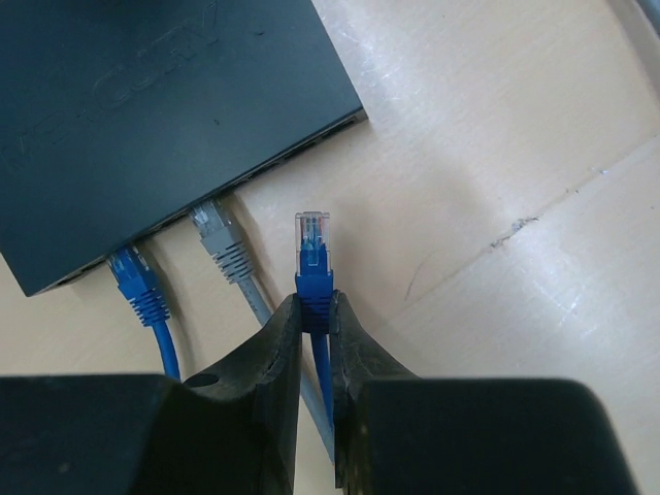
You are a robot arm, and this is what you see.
### Determine the distance from the spot at x=434, y=35 to the spot at x=633, y=165. Report lengths in centimetres.
About 8.6 cm.

### How much distance separates the camera from the spot at x=633, y=165? Report lengths in centimetres.
Its depth is about 14.6 cm.

### what is distance of the spot at x=434, y=35 to the camera
Report lengths in centimetres.
The camera is 15.0 cm from the spot at x=434, y=35.

### Find the distance between the spot at x=187, y=30 and the camera. Report lengths in centimetres.
Its depth is about 14.0 cm.

### Compare the depth of the spot at x=215, y=319 and the spot at x=579, y=34. Which is farther?
That's the spot at x=215, y=319.

### How far is the spot at x=187, y=30 away from the spot at x=427, y=251? Report lengths in centimetres.
Somewhere around 11.9 cm.

### How far is the spot at x=427, y=251 from me, looking through this camera? Report lengths in centimetres.
I'd estimate 16.3 cm.

